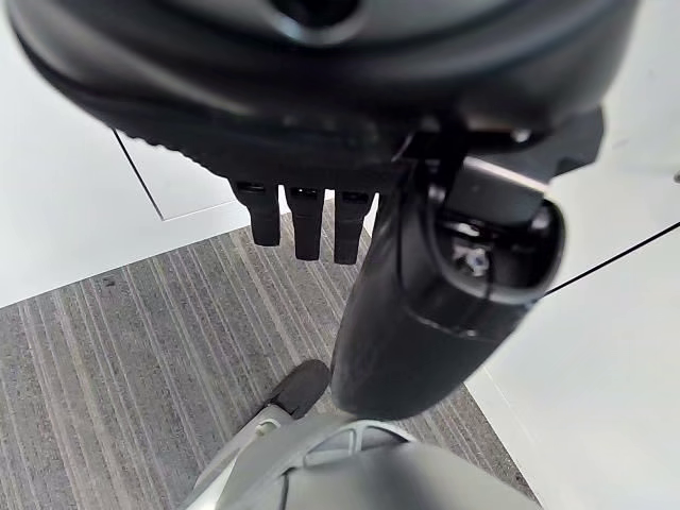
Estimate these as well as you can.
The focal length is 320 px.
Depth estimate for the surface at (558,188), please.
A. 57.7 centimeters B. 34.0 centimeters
B
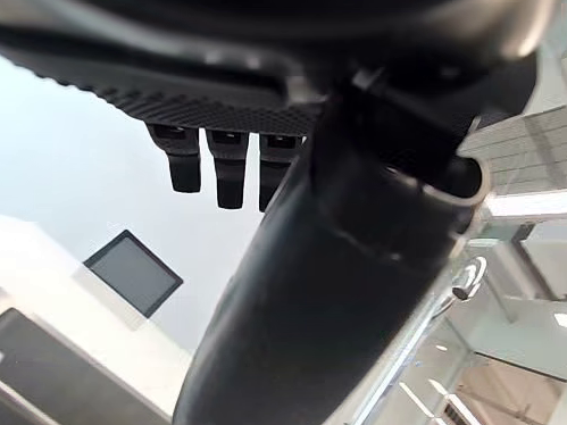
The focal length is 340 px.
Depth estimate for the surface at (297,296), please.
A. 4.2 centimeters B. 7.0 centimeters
B
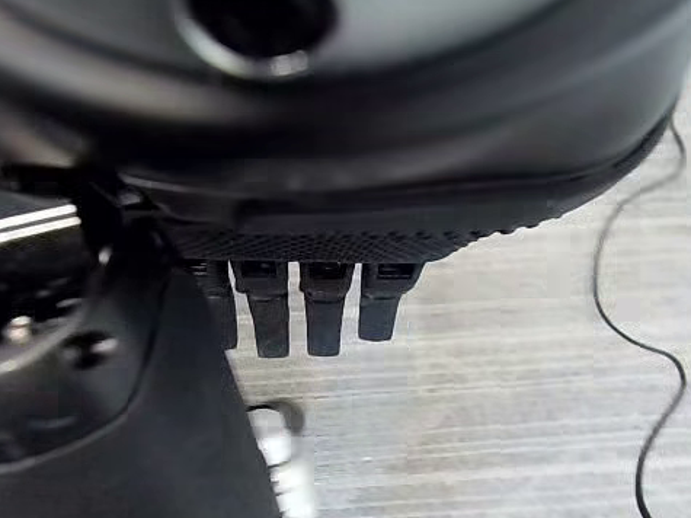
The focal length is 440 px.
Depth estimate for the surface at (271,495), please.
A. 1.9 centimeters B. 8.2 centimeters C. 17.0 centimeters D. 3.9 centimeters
B
